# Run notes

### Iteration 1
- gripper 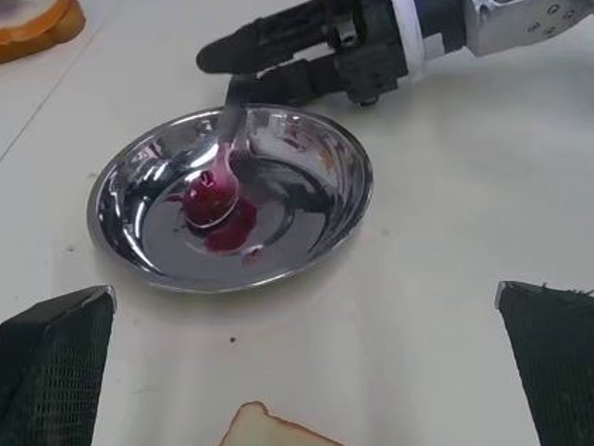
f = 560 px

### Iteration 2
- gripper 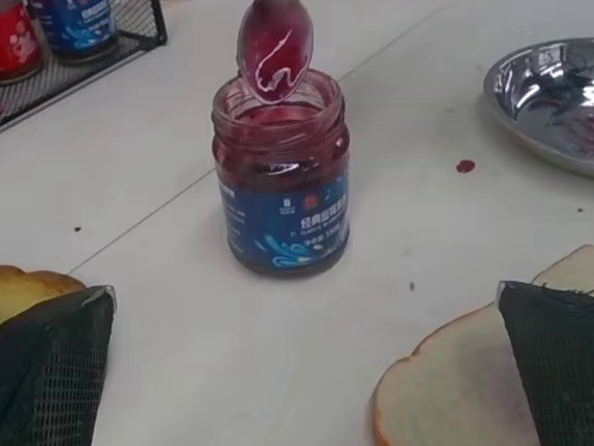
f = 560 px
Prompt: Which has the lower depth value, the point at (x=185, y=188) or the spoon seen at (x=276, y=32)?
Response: the spoon seen at (x=276, y=32)

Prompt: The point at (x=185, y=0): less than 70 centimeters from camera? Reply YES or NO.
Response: YES

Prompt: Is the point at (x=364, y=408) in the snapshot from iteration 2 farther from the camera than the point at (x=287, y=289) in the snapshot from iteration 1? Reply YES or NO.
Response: NO

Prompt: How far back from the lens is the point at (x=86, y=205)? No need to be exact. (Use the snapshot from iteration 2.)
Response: about 31 centimeters

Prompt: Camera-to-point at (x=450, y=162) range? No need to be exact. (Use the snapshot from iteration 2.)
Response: about 32 centimeters

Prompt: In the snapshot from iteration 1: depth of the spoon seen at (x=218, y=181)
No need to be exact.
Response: about 28 centimeters

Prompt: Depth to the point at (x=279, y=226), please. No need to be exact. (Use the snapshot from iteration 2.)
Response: about 23 centimeters

